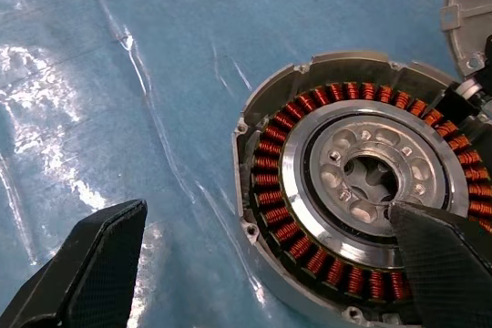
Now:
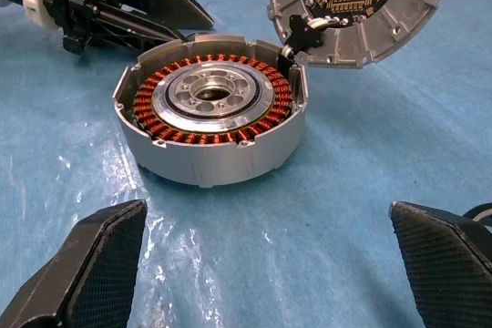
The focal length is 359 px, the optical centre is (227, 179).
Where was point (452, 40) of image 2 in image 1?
hidden
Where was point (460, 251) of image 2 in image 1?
on the gripper
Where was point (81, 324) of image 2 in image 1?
on the gripper
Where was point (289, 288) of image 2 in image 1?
out of view
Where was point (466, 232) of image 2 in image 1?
on the gripper
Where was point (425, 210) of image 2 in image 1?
on the gripper
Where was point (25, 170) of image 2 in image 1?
out of view
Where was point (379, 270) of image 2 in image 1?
out of view
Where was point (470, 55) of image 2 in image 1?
hidden
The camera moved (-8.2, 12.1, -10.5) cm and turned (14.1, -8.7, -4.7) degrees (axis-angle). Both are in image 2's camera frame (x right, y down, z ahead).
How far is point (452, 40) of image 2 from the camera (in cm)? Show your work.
Same point in image 1: hidden, so can't triangulate
Estimated depth ≈ 25.6 cm
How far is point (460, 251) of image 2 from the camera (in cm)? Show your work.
Same point in image 1: it moves with the camera, so can't triangulate
Estimated depth ≈ 7.2 cm
